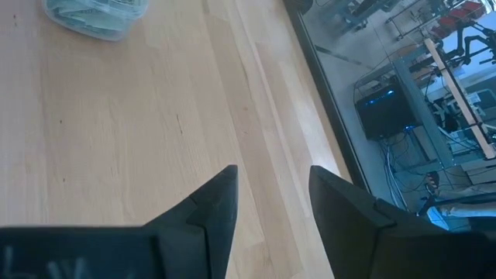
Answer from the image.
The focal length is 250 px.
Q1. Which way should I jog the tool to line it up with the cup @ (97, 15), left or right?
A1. Left.

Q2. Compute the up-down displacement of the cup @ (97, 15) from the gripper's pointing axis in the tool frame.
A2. 0.079 m up.

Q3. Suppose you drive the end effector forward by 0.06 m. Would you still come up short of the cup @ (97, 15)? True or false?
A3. True.

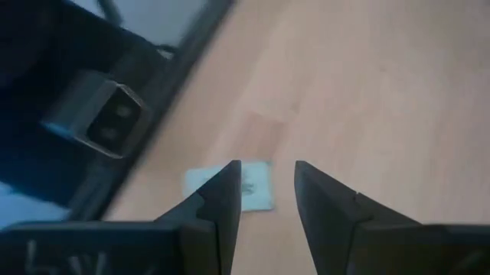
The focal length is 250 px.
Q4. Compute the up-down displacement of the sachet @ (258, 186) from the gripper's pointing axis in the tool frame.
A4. 0.037 m down.

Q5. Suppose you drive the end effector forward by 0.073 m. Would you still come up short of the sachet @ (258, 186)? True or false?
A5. False.

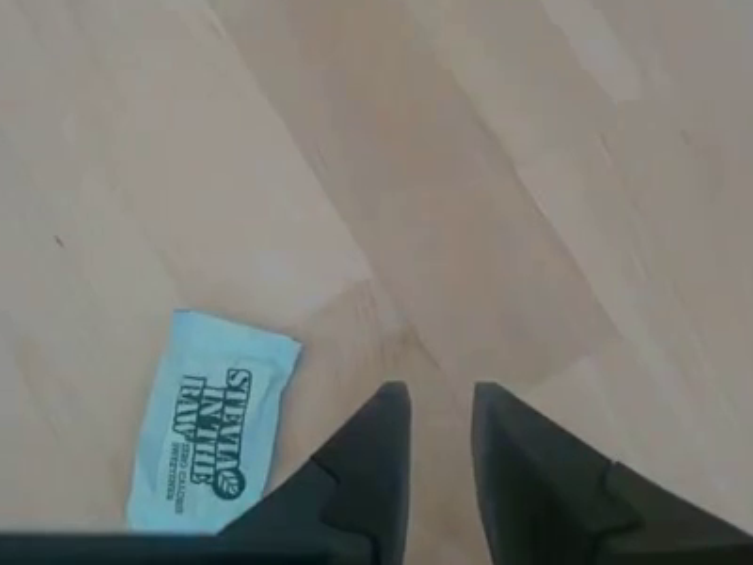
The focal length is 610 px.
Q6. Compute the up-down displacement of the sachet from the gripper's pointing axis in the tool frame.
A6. 0.026 m down.

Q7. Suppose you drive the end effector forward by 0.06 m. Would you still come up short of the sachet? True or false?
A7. False.

